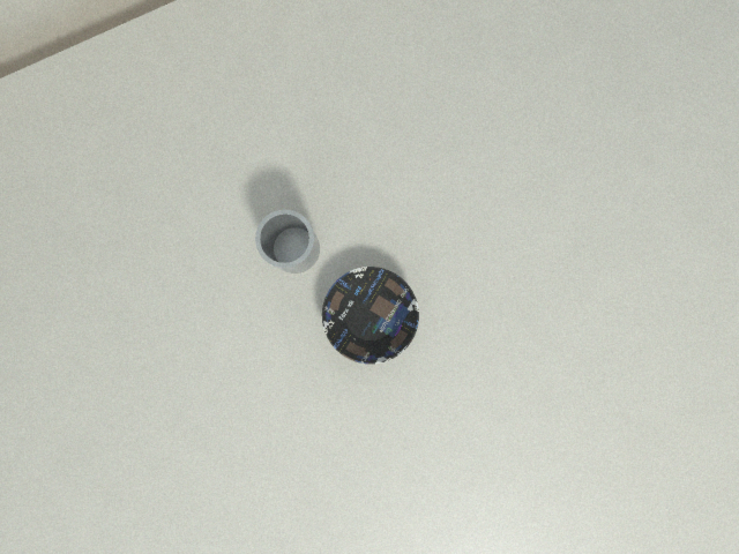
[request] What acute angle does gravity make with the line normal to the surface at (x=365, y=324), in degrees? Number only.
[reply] 0
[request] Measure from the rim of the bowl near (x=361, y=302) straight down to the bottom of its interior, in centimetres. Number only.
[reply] 3
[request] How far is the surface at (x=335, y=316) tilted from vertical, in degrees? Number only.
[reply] 42
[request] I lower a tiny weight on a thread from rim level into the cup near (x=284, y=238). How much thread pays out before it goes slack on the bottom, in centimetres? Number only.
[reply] 7
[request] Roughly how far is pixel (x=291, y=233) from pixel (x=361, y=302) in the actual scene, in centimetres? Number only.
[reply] 12
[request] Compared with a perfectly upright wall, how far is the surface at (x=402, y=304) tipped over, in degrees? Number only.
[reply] 43
